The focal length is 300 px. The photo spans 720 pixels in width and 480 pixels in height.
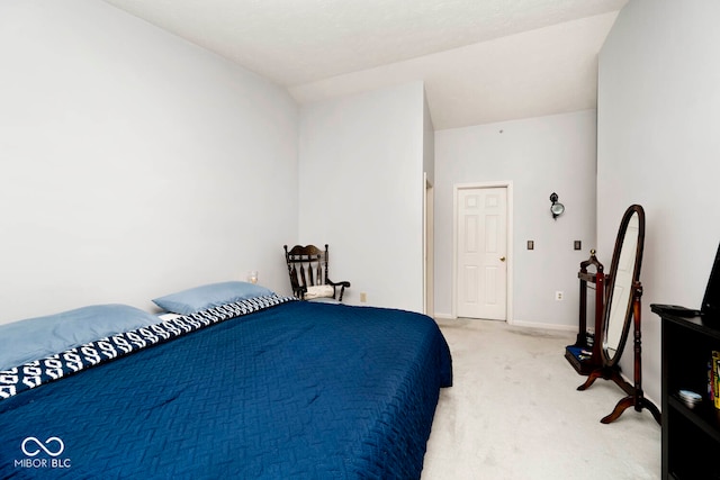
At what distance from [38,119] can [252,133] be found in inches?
65.3

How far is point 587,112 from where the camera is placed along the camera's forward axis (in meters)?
3.78

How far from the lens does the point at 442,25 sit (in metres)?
2.45

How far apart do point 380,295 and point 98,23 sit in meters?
3.26

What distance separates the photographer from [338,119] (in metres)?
3.70

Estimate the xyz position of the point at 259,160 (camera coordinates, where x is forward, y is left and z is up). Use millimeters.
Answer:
(3234, 1101, 873)

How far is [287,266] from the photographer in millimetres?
3635

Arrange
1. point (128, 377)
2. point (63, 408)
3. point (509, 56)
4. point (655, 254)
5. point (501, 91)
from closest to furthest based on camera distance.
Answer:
point (63, 408), point (128, 377), point (655, 254), point (509, 56), point (501, 91)

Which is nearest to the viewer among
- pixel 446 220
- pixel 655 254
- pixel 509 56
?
pixel 655 254

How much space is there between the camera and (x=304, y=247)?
364cm

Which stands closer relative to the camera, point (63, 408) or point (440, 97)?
point (63, 408)

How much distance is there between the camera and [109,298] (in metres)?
2.03

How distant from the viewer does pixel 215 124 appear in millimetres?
2742

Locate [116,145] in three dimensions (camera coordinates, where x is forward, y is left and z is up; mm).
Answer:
(2070, 1705, 661)

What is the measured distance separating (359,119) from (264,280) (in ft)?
7.23

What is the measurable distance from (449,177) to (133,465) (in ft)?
14.5

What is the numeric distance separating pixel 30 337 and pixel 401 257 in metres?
2.82

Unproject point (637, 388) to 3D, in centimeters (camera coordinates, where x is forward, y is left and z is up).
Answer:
(184, -172, -92)

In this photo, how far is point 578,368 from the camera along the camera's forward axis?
255 centimetres

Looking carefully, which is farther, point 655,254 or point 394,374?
point 655,254

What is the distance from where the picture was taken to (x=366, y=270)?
3543 millimetres

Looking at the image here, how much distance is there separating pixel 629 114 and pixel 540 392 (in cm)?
222

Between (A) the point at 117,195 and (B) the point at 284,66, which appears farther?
(B) the point at 284,66
